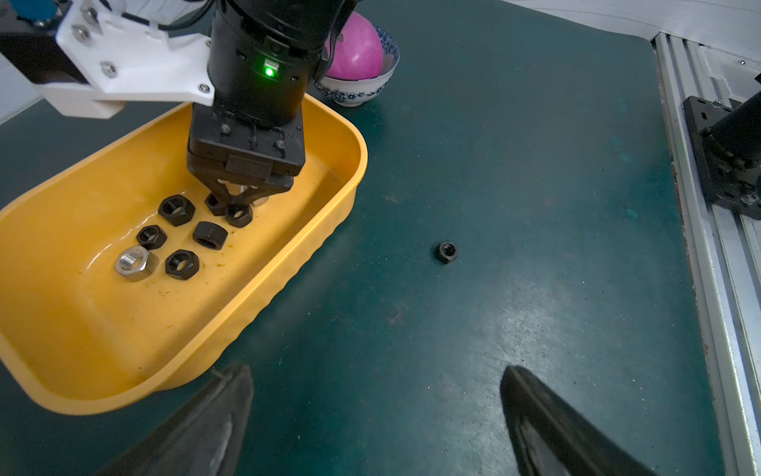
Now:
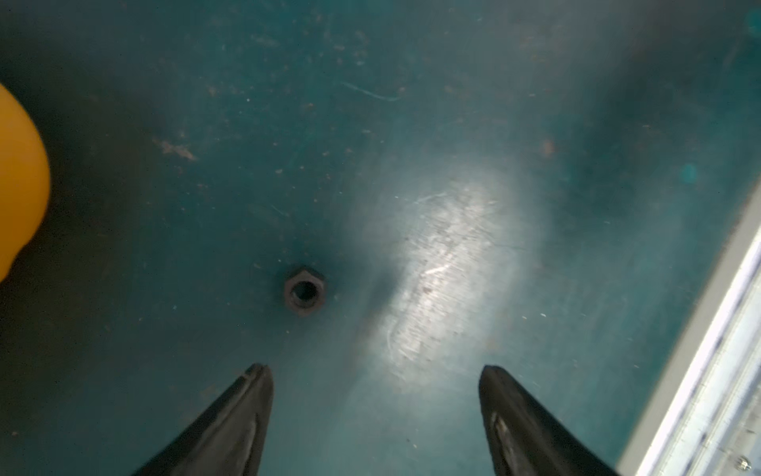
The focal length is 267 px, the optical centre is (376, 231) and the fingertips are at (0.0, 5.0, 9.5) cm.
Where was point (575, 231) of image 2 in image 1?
[581, 238]
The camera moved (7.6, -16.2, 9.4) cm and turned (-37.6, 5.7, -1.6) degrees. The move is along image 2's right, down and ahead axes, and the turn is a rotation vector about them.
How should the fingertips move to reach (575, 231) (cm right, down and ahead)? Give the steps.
In image 1: (581, 238)
Lens distortion: small
Corrected for the turn = (581, 238) rotated by (37.6, -5.7, 1.6) degrees = (582, 51)
Shift in y = 51 − 231 = -180 px
Pixels from centre = 51 − 231 = -180 px
Depth = (focal length × move down − pixels from centre × move ahead) / shift = (267 × (-16.2) − (-180) × 9.4) / (-180) = (-4325.4 − (-1692)) / (-180) = -2633.4 / (-180) = 14.6 cm
Right of the camera = (x − centre x) × depth / focal length = (575 − 376) × 14.6 / 267 = 10.9 cm
Down from the camera = (y − centre y) × depth / focal length = (231 − 231) × 14.6 / 267 = 0.0 cm
Offset = (right, down, depth) − fingertips = (10.9, 0.0, 14.6) − (0.0, 5.0, 9.5) = (10.9, -5.0, 5.1) cm
Would closing now pinch that exact spot? no
